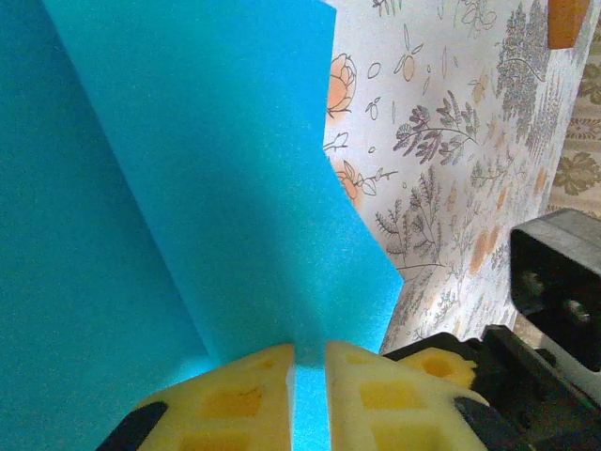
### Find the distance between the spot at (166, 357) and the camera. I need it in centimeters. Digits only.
8.9

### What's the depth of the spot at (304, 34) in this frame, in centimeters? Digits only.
9.7

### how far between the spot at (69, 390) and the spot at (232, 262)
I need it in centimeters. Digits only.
4.1

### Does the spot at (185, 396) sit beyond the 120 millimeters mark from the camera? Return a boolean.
False

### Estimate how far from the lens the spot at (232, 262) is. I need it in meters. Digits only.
0.090

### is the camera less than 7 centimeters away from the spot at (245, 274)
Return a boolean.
False

